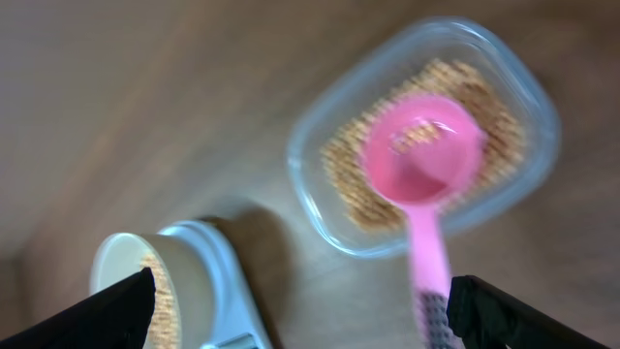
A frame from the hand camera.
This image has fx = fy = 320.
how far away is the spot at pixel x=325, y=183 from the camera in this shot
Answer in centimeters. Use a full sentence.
The estimated depth of the spot at pixel x=325, y=183 from the camera is 25.8cm.

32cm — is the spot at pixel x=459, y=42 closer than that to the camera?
yes

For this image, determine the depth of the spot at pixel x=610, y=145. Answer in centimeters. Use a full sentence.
The distance between the lens and the spot at pixel x=610, y=145 is 19.7cm.

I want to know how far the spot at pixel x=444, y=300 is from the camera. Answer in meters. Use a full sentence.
The z-distance from the camera to the spot at pixel x=444, y=300 is 0.174m.

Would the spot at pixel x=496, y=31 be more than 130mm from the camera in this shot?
yes

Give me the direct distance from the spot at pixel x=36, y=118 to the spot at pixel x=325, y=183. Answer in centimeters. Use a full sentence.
A string stretched from the spot at pixel x=36, y=118 to the spot at pixel x=325, y=183 would measure 50.9cm.

